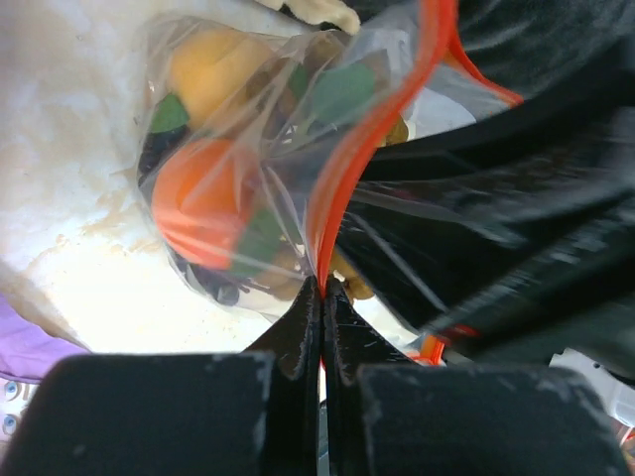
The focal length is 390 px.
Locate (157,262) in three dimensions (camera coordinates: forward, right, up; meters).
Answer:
(0.318, -0.136, -0.020)

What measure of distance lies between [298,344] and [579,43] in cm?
37.3

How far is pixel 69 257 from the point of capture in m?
0.280

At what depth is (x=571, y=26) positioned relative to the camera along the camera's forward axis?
308 mm

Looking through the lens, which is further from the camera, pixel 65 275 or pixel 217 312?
pixel 217 312

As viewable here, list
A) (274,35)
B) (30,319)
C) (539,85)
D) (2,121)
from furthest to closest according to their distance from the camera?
(539,85)
(274,35)
(30,319)
(2,121)

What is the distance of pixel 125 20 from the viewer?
0.893ft

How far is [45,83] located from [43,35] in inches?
1.18

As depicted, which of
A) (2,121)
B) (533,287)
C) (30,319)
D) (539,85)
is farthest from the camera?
(539,85)

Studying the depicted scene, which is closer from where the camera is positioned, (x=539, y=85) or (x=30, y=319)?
(x=30, y=319)

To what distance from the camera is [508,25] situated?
304 mm

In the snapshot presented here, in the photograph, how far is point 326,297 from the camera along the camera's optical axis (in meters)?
0.123

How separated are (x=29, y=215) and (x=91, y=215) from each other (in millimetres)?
37

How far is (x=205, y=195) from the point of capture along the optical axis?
212 millimetres

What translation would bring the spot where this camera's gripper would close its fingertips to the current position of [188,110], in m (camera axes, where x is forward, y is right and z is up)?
(0.120, -0.095, 0.108)

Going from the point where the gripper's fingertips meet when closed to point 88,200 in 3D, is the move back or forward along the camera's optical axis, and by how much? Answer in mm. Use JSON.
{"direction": "forward", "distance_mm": 132}

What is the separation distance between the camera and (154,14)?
0.924 ft

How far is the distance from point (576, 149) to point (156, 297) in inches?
12.41

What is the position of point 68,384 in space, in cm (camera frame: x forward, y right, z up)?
(3.3, -2.2, -1.2)

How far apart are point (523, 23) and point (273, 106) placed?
22.2 centimetres

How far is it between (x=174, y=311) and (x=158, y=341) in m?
0.028

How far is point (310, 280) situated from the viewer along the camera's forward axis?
0.141 meters

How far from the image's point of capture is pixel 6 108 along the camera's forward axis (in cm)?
24.5

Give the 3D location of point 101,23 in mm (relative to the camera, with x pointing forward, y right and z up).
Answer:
(264, -153, 149)

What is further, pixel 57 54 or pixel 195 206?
pixel 57 54

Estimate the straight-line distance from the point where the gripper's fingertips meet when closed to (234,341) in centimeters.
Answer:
25.4

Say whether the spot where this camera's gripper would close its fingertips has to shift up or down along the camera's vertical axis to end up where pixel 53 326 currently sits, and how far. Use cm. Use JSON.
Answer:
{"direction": "down", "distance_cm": 4.6}
